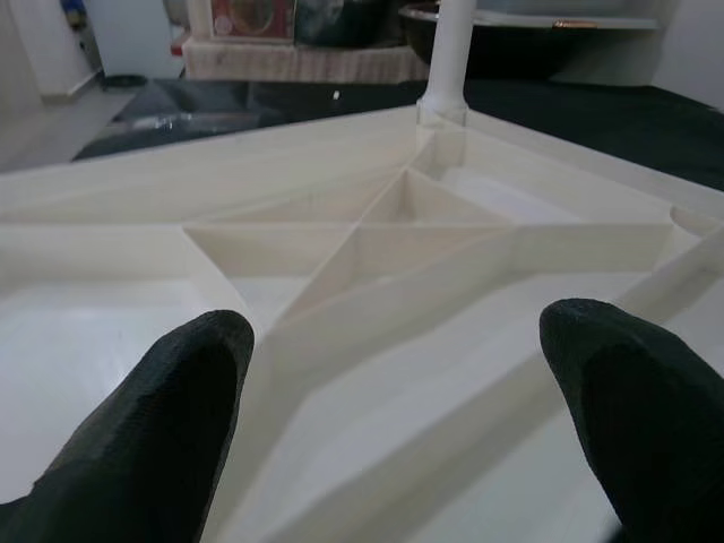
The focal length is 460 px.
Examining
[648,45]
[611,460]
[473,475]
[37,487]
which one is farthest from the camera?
[648,45]

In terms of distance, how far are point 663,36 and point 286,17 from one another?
0.703 m

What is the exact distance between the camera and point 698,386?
65 millimetres

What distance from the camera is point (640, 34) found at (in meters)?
0.832

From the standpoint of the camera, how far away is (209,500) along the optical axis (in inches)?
3.19

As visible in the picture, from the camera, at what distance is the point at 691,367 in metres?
0.068

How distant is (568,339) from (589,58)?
933 millimetres

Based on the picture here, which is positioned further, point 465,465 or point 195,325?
point 465,465

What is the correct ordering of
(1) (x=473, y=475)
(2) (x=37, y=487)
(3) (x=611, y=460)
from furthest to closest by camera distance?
1. (1) (x=473, y=475)
2. (3) (x=611, y=460)
3. (2) (x=37, y=487)

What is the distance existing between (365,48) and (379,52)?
29 millimetres

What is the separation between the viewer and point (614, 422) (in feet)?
0.254

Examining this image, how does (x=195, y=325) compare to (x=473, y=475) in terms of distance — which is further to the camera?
(x=473, y=475)

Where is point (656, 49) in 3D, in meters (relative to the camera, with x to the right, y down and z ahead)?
(0.531, -0.405, 0.836)

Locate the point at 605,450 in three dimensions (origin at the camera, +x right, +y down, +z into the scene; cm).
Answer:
(4.1, 3.1, 7.9)

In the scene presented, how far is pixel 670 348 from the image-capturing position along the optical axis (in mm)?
73

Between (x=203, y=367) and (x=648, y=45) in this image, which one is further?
(x=648, y=45)

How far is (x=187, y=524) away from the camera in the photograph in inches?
2.72

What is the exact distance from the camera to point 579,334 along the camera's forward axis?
0.290ft

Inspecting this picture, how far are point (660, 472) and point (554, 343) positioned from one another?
0.033 m

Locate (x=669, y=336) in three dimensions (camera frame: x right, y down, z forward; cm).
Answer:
(5.0, 1.1, 7.6)

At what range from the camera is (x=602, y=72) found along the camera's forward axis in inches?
33.61

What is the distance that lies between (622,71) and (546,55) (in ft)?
0.511
